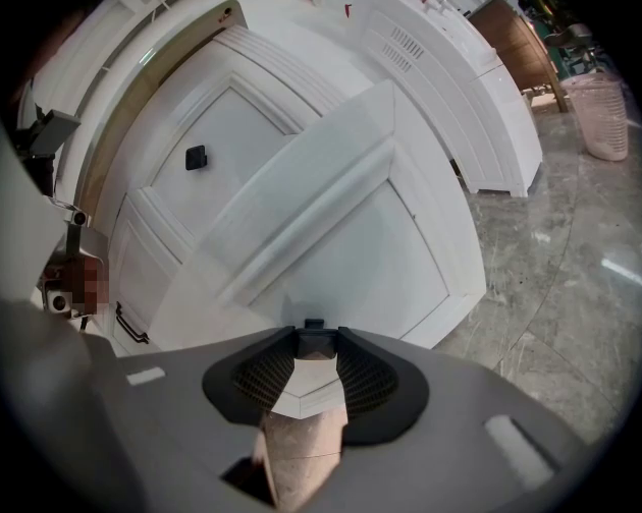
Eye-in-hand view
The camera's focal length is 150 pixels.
Has the spot at x=278, y=127 got more than 38cm of space between it and the camera? No.
Has the spot at x=253, y=137 got more than 40cm of space between it and the camera? No.
Has the spot at x=179, y=244 got more than 9.5cm of space between it and the camera? Yes.
